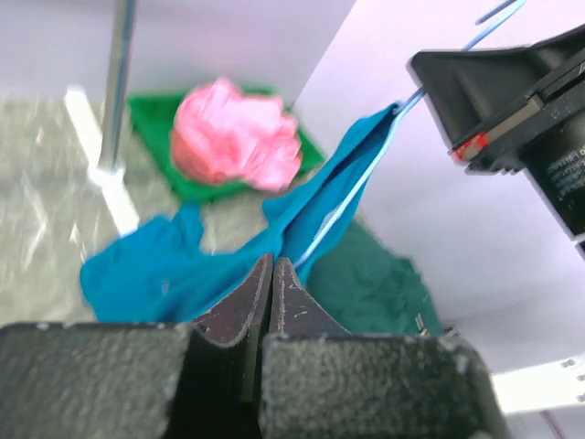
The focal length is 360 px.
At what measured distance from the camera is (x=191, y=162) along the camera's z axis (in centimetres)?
68.4

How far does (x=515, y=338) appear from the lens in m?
0.703

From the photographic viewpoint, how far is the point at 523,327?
69.0cm

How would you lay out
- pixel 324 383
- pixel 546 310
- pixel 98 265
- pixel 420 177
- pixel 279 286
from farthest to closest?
pixel 420 177
pixel 546 310
pixel 98 265
pixel 279 286
pixel 324 383

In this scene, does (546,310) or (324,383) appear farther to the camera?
(546,310)

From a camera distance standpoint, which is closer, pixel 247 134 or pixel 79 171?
pixel 79 171

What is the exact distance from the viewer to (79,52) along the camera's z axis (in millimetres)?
611

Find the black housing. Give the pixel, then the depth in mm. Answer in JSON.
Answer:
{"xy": [559, 175], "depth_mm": 186}

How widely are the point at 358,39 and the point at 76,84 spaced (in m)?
0.605

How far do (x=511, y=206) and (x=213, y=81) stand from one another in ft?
2.205

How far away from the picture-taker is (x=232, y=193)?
715 millimetres

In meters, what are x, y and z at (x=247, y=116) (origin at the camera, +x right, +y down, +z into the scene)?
(-0.091, -0.218, 0.743)

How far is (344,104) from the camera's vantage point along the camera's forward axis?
0.897 m

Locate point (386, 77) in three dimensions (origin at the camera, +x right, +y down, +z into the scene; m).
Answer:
(0.213, -0.324, 0.799)

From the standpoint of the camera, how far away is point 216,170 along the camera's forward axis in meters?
0.687

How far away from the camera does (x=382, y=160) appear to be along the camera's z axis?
846 millimetres

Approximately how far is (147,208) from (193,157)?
141 millimetres

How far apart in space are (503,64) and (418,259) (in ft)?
2.197
